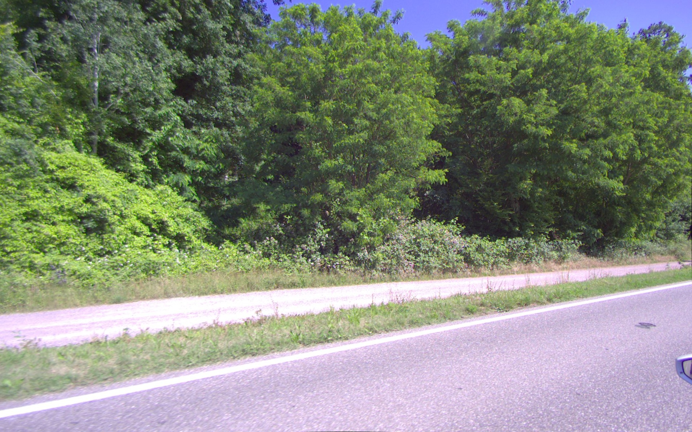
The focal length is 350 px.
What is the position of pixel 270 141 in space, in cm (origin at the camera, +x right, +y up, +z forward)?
(-320, 303, 1451)

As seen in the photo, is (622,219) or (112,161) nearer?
(112,161)

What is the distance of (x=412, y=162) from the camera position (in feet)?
41.6

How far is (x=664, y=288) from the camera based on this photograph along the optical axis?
800 cm

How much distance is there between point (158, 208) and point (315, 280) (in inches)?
233

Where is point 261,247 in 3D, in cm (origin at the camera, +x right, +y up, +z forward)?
(-310, -100, 1268)

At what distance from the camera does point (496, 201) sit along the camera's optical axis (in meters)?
16.7

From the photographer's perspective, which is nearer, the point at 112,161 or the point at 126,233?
the point at 126,233

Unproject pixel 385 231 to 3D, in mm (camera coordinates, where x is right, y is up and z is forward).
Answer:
(1319, -448, 12874)

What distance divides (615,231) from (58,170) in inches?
1013

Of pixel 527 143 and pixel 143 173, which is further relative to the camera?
pixel 527 143

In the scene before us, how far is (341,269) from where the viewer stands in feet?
37.0

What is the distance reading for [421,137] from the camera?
1309 cm

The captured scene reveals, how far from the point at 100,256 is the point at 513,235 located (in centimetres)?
1526

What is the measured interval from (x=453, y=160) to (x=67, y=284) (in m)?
16.0

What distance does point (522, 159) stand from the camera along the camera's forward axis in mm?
16107

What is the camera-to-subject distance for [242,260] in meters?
10.7

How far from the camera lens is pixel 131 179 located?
41.2 ft

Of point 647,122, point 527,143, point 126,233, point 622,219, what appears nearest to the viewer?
point 126,233

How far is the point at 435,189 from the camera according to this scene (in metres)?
16.8

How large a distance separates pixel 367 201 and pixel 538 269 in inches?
319

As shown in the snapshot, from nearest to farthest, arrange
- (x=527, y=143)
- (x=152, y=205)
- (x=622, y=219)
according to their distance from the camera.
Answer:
(x=152, y=205) < (x=527, y=143) < (x=622, y=219)

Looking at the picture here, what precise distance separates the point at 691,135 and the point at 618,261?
27.9 ft
